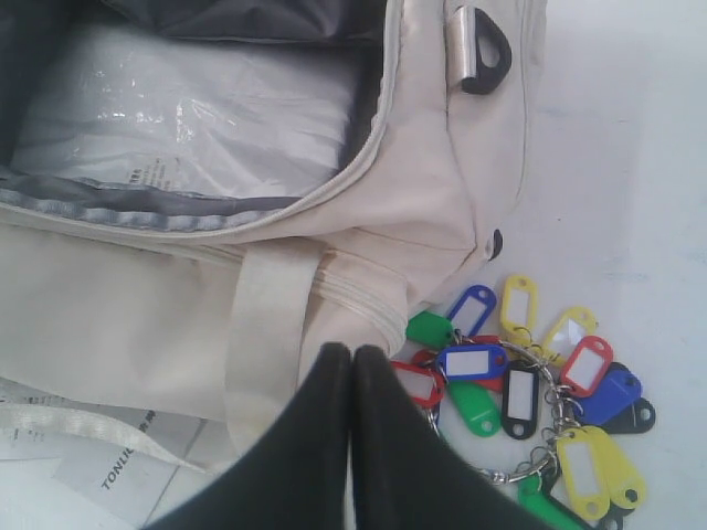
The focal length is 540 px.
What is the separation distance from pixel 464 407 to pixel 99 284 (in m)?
0.23

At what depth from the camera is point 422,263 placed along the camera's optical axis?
263 millimetres

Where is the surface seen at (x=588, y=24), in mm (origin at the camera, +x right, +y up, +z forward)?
(219, 202, 511)

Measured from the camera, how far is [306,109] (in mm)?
381

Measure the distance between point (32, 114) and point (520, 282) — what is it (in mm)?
353

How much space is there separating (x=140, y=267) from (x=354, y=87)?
19.4 centimetres

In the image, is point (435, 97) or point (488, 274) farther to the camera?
point (488, 274)

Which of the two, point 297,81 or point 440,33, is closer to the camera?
point 440,33

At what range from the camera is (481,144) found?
0.864 feet

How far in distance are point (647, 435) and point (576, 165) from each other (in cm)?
20.5

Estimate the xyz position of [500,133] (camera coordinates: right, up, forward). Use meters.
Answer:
(0.073, 0.054, 0.269)

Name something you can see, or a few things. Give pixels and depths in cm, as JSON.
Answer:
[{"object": "webbing strap", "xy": [271, 320], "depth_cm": 26.5}, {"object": "counter", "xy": [630, 166], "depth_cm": 43.1}, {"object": "plastic sheet", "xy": [188, 122], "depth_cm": 37.7}, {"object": "key tags", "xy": [519, 398], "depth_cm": 34.4}]

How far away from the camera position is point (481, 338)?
359mm

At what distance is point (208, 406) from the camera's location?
0.988 feet

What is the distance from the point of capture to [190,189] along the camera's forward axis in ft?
1.14

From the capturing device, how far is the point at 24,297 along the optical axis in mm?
296

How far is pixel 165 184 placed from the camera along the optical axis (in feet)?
1.14
